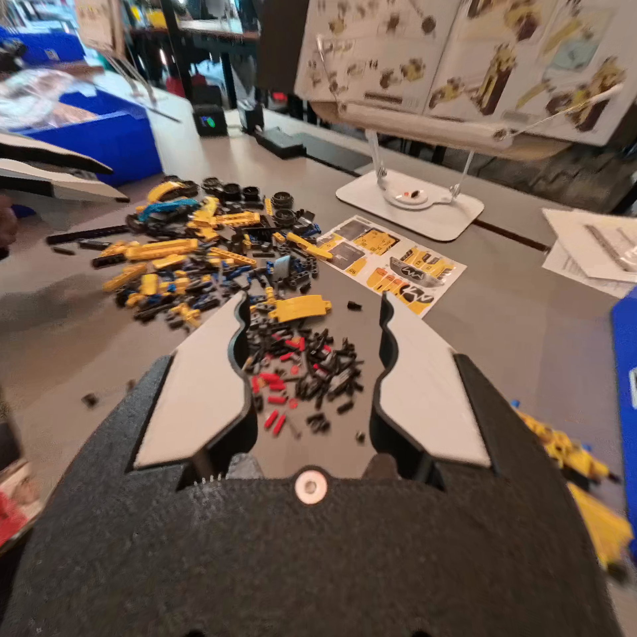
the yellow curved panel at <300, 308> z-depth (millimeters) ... 294
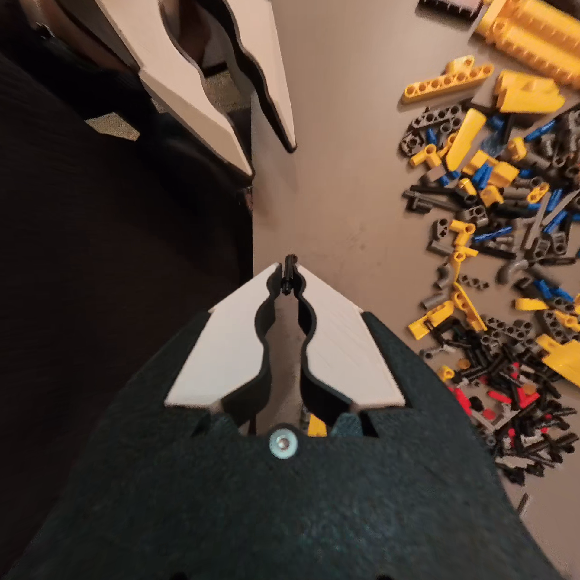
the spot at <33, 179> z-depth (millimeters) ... 137
